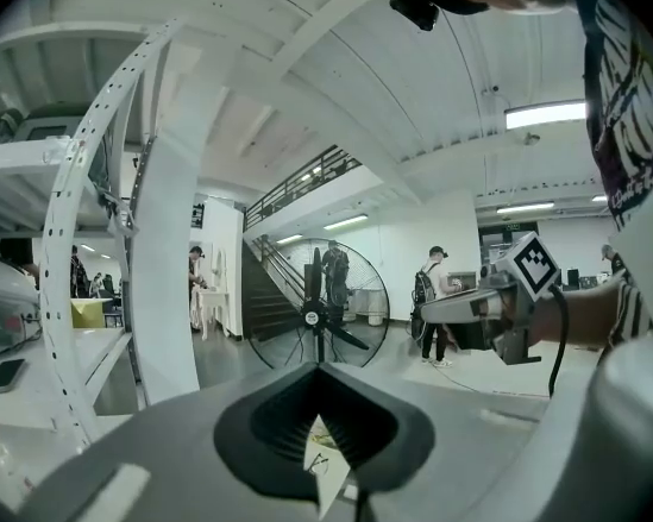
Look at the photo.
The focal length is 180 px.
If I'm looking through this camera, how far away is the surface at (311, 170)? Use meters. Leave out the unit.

3.831

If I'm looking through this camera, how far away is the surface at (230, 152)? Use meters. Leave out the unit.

5.190

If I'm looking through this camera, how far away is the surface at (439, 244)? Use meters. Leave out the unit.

3.019

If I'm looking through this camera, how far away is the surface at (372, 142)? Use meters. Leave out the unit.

1.853

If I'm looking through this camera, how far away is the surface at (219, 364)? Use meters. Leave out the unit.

1.731

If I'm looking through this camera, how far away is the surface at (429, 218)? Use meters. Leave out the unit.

3.150

